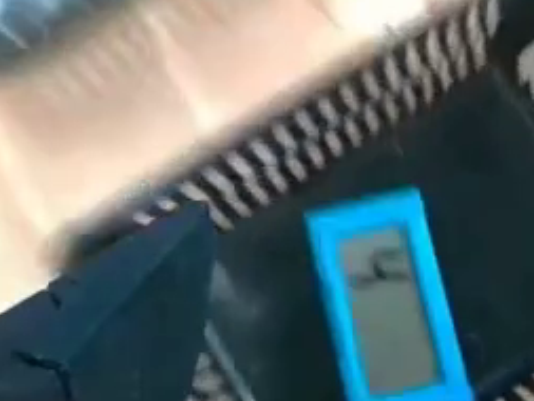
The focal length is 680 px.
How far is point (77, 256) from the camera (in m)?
0.163
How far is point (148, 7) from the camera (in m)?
0.238
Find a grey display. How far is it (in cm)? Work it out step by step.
Position in the image: (391, 328)
Edges: (367, 235), (406, 389)
Size in pixels = sqrt((406 - 367)**2 + (389 - 235)**2) = 159 px
Physical size ~ 4.5 cm
Distance from the camera = focal length * physical size / size in pixels = 680 * 4.5 / 159 = 19.2 cm
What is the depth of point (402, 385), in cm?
19.5
